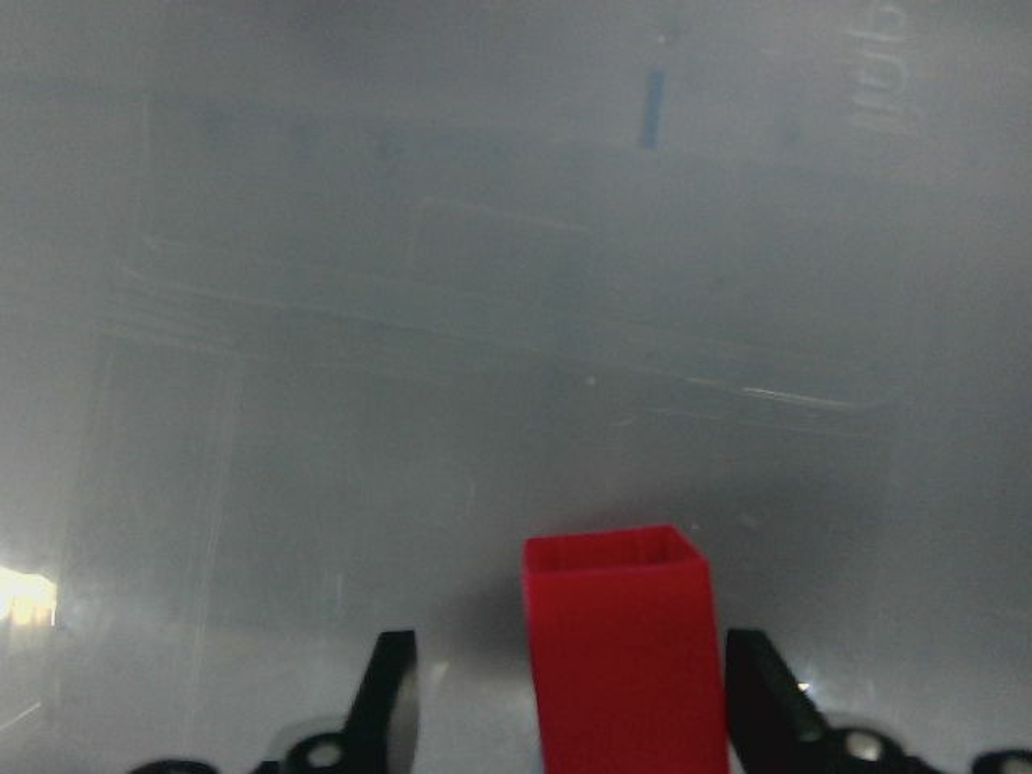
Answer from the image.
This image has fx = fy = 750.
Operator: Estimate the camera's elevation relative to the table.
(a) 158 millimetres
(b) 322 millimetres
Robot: a
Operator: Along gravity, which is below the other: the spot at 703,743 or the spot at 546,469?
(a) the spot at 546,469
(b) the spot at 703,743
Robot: a
